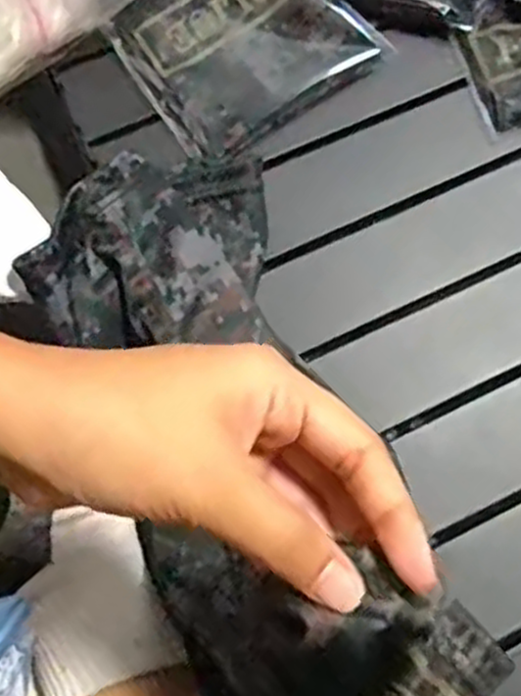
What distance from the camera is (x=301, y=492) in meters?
0.26

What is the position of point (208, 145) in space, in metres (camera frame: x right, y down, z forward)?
(-0.032, -0.122, 0.455)

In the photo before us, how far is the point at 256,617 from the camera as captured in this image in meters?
0.43

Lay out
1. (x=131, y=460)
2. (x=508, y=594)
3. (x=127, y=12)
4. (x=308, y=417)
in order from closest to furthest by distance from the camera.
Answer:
(x=131, y=460) → (x=308, y=417) → (x=508, y=594) → (x=127, y=12)

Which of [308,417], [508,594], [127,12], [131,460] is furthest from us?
[127,12]

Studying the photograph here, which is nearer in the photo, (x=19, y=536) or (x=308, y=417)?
(x=308, y=417)

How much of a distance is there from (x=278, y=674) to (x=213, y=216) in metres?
0.25

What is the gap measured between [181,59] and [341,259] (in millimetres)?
161

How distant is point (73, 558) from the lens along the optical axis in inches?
17.48

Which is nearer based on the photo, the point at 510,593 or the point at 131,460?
the point at 131,460

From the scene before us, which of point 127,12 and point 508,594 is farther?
point 127,12

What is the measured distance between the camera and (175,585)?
439mm

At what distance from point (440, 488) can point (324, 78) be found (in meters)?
0.25

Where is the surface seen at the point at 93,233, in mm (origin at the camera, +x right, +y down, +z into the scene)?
(-96, -66, 439)

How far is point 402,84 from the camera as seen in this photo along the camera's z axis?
0.46m

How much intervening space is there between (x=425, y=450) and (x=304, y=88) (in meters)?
0.23

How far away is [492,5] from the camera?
469 millimetres

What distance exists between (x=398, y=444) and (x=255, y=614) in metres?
0.12

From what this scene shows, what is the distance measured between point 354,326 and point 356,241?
0.05 m

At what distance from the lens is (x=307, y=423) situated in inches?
9.28

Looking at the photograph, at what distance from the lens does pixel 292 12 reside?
1.499ft

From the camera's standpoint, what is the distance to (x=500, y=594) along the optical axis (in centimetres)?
41.0

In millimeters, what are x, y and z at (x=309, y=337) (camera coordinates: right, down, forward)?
(28, -6, 442)
